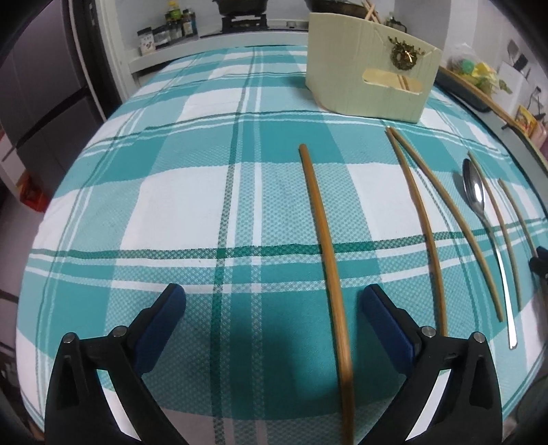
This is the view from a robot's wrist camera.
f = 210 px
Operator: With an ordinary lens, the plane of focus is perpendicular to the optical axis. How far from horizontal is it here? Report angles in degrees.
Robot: 33
